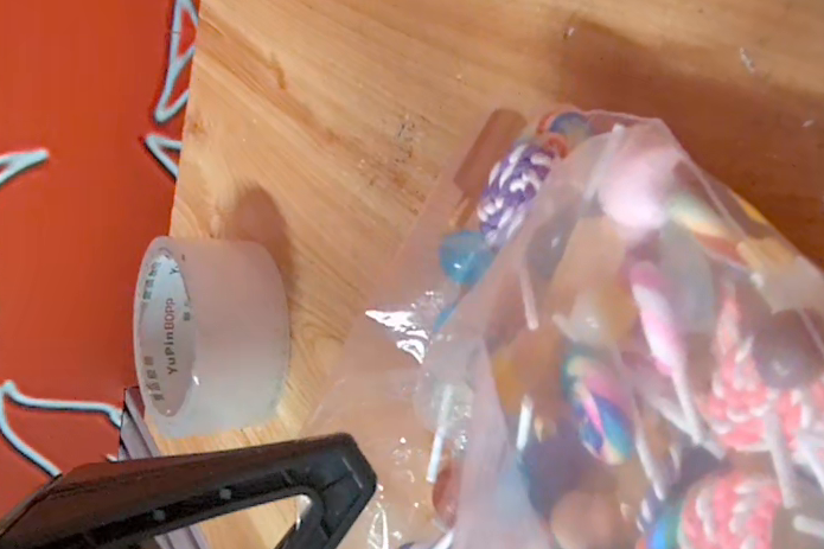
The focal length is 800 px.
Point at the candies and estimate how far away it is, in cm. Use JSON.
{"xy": [722, 518], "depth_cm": 15.0}
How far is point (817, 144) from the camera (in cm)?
18.3
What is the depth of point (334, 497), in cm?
19.8
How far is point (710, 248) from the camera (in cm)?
15.9
